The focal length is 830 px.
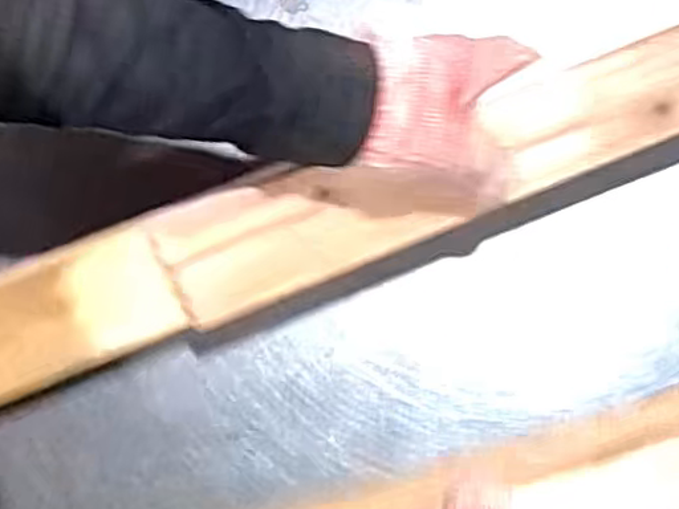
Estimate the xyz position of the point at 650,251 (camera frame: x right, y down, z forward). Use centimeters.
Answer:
(18.3, -0.2, 46.8)

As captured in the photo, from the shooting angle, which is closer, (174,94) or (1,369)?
(174,94)

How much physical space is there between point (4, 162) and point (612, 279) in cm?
37.5

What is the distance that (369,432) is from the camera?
471 mm

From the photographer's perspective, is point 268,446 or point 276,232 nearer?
point 276,232

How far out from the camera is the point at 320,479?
468 mm

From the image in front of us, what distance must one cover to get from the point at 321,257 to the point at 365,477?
0.129 meters

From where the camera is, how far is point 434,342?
0.475m

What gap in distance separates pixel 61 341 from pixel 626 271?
31.1 centimetres

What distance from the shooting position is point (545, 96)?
1.322 feet

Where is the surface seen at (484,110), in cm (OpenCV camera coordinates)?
(7.2, -7.2, 40.3)

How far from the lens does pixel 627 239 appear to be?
47.0 centimetres

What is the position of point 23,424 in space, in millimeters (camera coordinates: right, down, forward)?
(-170, 92, 486)

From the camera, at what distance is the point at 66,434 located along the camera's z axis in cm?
48.5

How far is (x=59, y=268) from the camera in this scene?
0.432 meters

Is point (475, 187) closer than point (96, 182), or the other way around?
point (475, 187)

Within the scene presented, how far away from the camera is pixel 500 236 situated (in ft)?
1.543

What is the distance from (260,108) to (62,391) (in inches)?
8.63

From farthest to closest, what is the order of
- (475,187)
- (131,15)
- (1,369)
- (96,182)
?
(96,182), (1,369), (475,187), (131,15)

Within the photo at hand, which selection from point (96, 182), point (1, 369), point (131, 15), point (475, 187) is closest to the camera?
point (131, 15)

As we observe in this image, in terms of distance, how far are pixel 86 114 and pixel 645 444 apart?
287 millimetres

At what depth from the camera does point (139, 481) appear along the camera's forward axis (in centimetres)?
47.8

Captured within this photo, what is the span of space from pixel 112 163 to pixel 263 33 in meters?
0.214
